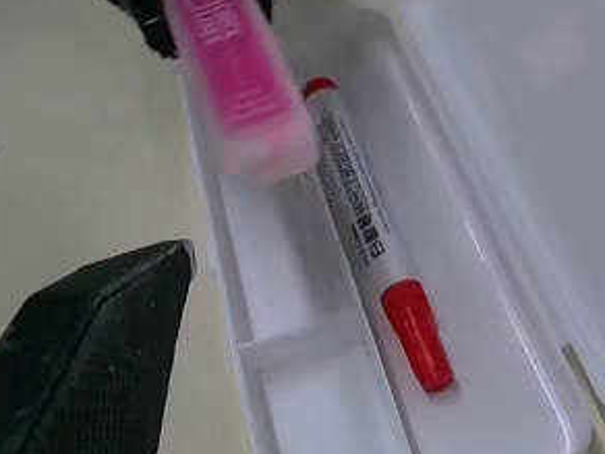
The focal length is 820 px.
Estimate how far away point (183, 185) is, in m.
0.28
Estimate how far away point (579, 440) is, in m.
0.21
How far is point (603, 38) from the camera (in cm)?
22.9
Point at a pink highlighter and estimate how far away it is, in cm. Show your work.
Location: (228, 50)
Opposite edges: (181, 58), (266, 25)
Apparent span = √((266 − 181)² + (58 − 25)²) = 91 px
Real span ≈ 2.4 cm
Distance from the camera = focal length × real span / apparent span = 820 × 2.4 / 91 = 21.6 cm
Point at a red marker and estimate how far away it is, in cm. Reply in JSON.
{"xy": [376, 247], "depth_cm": 24.9}
